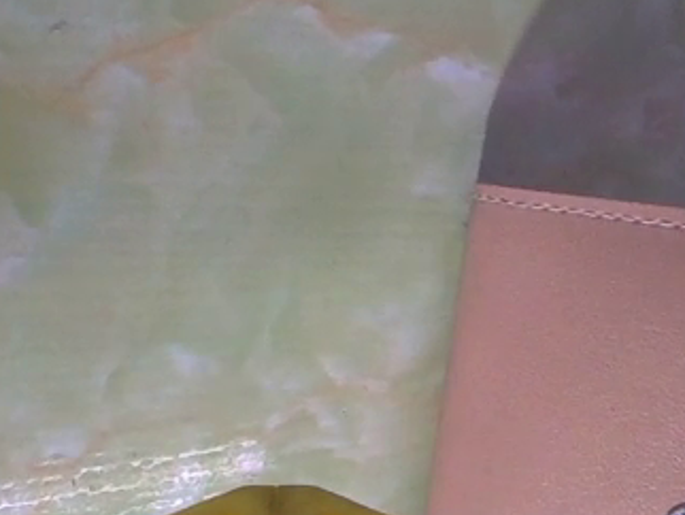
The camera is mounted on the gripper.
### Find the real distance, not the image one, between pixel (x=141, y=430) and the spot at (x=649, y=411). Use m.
0.086 m

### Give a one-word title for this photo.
Marbled

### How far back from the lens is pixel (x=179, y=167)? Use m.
0.132 m

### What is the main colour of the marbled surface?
Pale green

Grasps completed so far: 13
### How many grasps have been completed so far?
13 grasps

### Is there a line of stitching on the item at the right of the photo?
Yes, there is.

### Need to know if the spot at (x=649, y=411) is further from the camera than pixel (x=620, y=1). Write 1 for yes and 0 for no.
0

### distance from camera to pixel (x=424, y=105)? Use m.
0.158 m

